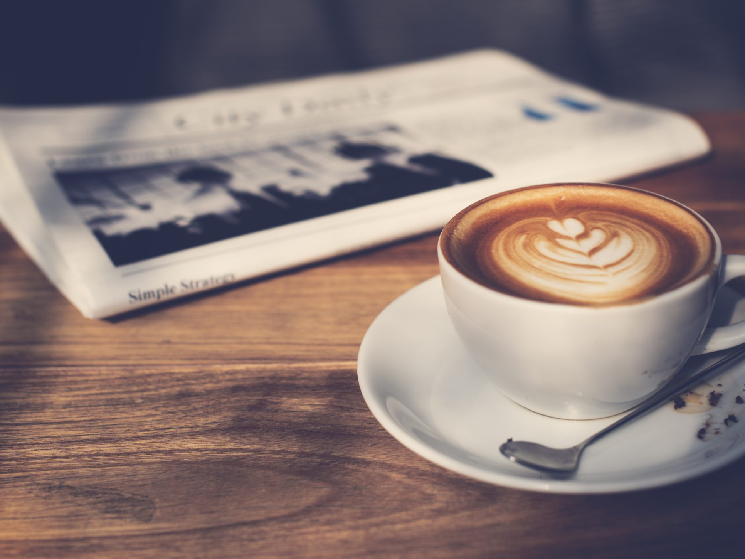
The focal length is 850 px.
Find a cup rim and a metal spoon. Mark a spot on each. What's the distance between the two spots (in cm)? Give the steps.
Cup rim: at (583, 308), depth ≈ 27.0 cm
Metal spoon: at (573, 452), depth ≈ 28.4 cm
Difference across the image ≈ 4.9 cm
Depth difference = 28.4 - 27.0 = 1.4 cm
Straight-line distance = √(difference across the image² + depth difference²) = √(4.9² + 1.4²) = 5.1 cm
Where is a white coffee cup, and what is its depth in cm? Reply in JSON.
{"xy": [597, 336], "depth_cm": 27.5}
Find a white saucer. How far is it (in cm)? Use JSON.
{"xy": [485, 416], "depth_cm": 31.4}
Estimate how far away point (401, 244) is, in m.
0.459
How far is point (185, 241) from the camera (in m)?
0.431
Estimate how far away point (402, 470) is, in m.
0.295
